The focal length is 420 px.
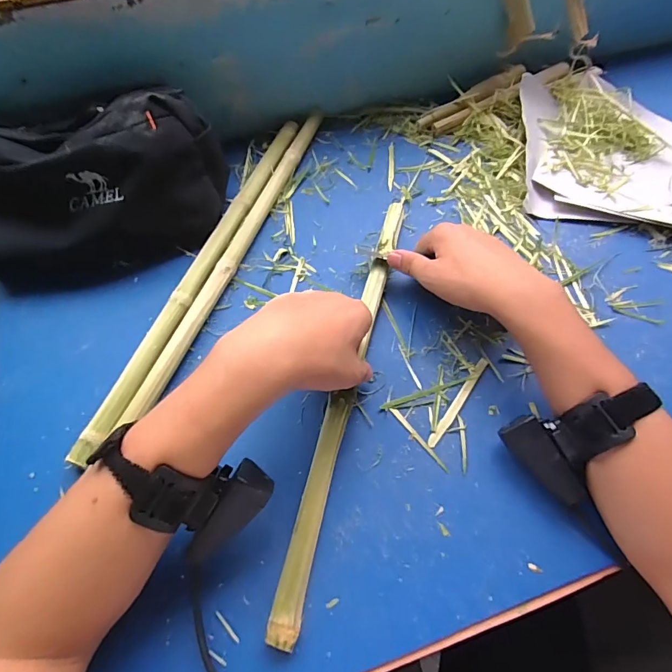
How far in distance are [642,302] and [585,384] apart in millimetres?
193

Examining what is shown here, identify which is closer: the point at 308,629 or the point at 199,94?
the point at 308,629

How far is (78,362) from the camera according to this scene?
0.417 m

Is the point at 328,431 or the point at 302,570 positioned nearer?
the point at 302,570

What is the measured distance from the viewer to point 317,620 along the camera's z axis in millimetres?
317

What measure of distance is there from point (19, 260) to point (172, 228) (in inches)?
6.70

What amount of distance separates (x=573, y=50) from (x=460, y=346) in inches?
17.58

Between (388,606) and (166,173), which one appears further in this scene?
(166,173)

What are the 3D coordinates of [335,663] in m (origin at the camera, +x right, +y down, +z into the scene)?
(0.000, 0.227, 0.307)

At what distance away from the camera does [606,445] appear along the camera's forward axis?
12.00 inches

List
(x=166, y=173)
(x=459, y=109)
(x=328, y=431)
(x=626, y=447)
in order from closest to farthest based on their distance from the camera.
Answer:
(x=626, y=447) → (x=328, y=431) → (x=166, y=173) → (x=459, y=109)

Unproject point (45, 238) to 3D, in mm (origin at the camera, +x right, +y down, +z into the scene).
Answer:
(-310, -106, 449)

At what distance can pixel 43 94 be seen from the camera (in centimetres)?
45.8

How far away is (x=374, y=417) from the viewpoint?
0.386 metres

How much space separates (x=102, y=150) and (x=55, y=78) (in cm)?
14.5

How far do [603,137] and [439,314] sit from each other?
347 mm

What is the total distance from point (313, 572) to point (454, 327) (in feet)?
0.830

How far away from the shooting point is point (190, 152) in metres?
0.434

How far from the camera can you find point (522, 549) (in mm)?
339

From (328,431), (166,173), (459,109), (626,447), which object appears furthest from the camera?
(459,109)

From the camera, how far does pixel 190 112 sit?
1.407ft

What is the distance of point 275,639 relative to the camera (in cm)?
29.6

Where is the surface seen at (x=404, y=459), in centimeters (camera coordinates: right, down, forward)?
(6.0, 10.6, 37.0)
